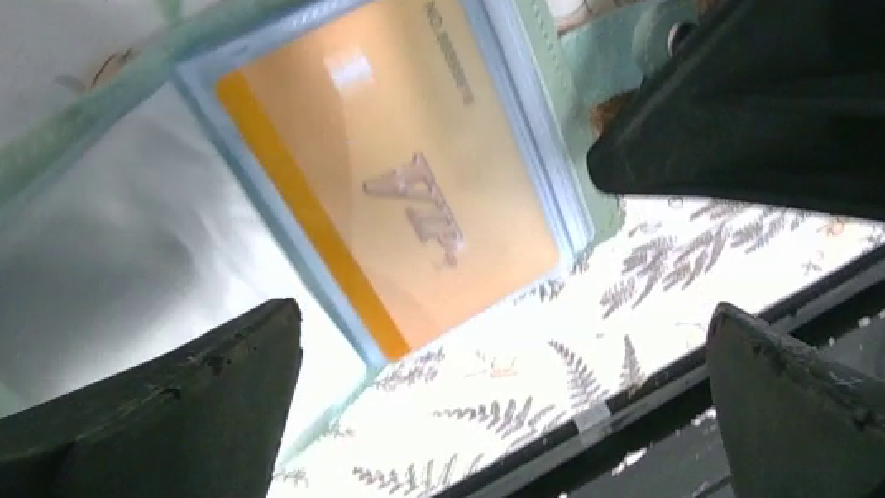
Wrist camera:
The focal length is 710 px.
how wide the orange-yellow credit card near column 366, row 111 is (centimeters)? The real-world width of the orange-yellow credit card near column 366, row 111 is close to 5.8 cm.
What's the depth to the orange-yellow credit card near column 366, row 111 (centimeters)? Looking through the camera, the orange-yellow credit card near column 366, row 111 is about 16.9 cm away.
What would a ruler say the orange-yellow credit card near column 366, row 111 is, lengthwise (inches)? The overall length of the orange-yellow credit card near column 366, row 111 works out to 3.3 in.
